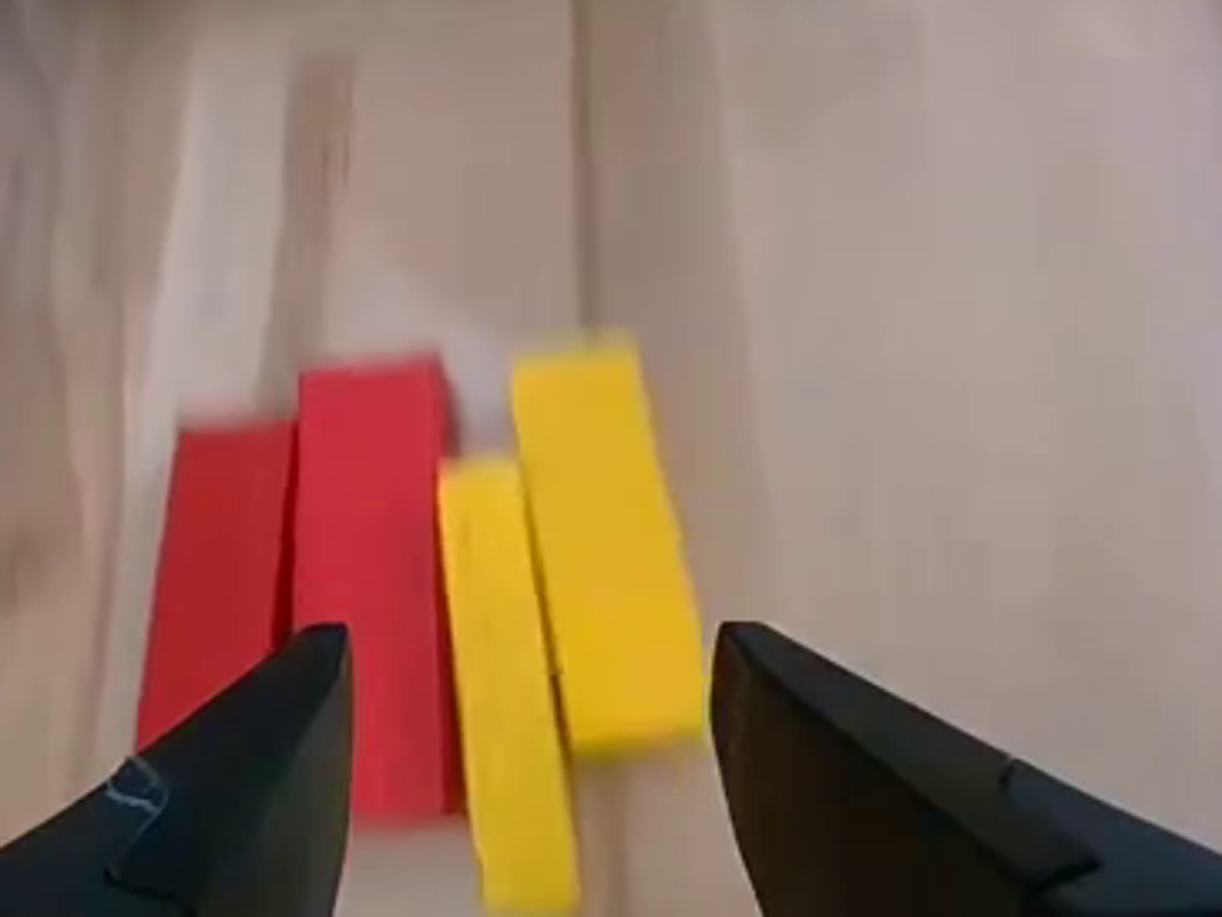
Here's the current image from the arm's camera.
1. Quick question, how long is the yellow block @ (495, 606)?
0.077 meters
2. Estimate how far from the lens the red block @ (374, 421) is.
0.213 meters
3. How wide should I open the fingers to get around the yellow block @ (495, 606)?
0.015 meters
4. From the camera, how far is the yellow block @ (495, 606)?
0.187 meters
